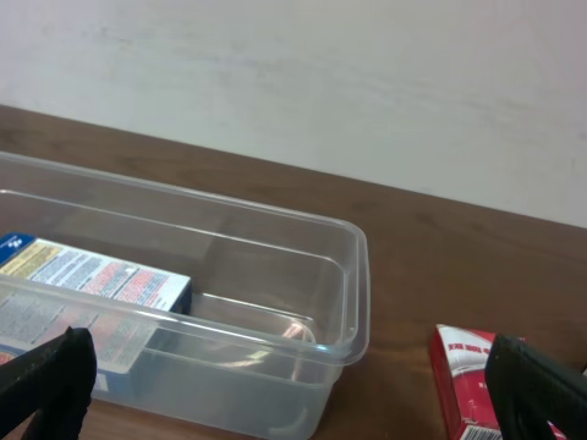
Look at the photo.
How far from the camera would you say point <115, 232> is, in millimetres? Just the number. 338
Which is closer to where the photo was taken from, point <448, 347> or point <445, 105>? point <448, 347>
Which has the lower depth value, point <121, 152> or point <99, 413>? point <99, 413>
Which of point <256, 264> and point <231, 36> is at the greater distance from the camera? point <231, 36>
